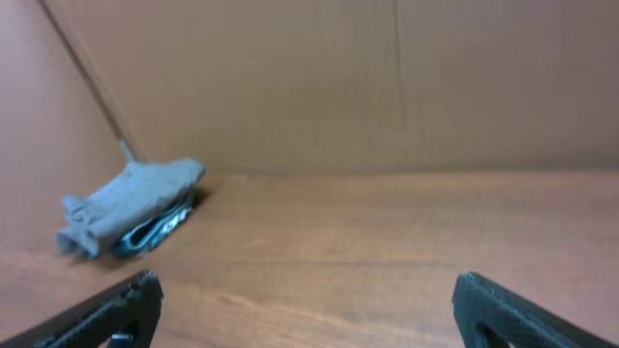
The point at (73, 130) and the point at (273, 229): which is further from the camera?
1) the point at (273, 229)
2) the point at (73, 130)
2
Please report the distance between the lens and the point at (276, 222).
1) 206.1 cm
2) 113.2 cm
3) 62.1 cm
3
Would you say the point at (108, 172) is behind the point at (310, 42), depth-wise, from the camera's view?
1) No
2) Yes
2
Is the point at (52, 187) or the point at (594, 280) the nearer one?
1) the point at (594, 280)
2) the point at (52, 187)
1
